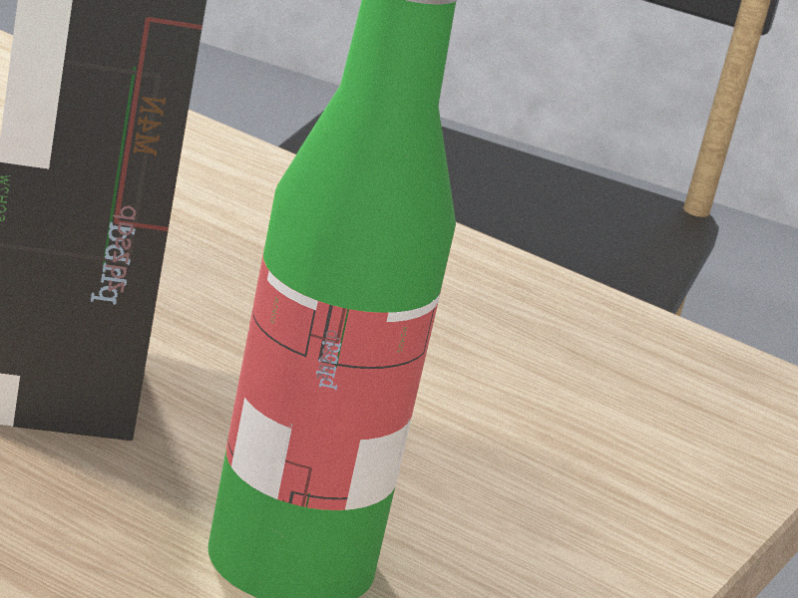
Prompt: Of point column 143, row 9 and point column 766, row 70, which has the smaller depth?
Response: point column 143, row 9

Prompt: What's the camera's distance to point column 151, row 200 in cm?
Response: 76.4

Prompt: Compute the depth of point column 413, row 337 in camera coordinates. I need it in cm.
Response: 69.7

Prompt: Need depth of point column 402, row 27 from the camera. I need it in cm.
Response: 65.7

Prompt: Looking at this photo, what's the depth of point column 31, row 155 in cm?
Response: 75.1

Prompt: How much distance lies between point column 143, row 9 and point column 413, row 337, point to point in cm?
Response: 14.8

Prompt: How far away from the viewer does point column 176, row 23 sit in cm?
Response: 73.5

